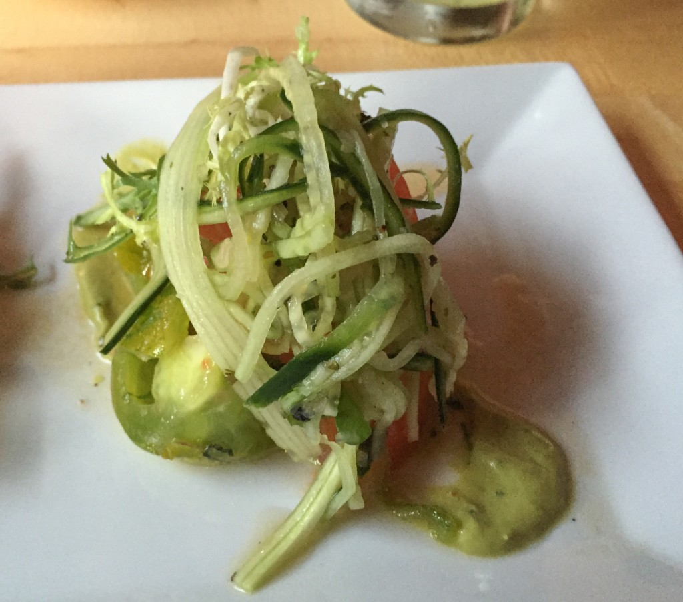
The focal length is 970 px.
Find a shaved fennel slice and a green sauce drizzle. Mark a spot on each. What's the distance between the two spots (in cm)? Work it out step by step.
Shaved fennel slice: pixel (199, 281), depth ≈ 17.7 cm
Green sauce drizzle: pixel (482, 481), depth ≈ 19.3 cm
Difference in the image plane ≈ 6.7 cm
Depth difference = 19.3 - 17.7 = 1.6 cm
Straight-line distance = sqrt(difference in the image plane^2 + depth difference^2) = sqrt(6.7^2 + 1.6^2) = 6.9 cm
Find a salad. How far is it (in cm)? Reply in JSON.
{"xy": [275, 285], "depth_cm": 17.8}
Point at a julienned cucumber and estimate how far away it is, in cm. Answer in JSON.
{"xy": [332, 342], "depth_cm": 17.0}
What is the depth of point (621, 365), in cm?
20.1
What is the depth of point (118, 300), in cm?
22.4
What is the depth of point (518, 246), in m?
0.233
